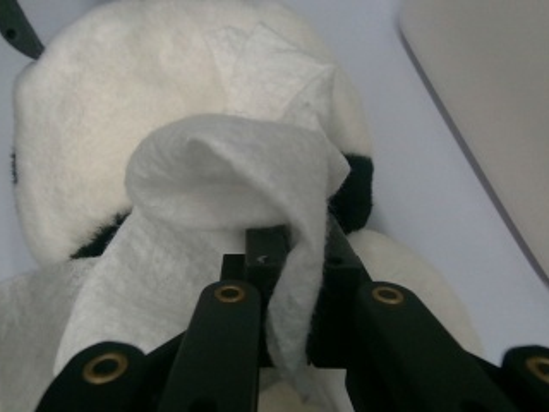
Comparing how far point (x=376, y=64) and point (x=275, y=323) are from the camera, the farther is point (x=376, y=64).
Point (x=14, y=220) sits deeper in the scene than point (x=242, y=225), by 11.8 centimeters.
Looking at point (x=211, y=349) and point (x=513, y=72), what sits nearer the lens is point (x=211, y=349).
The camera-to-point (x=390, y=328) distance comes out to 6.2 centimeters.
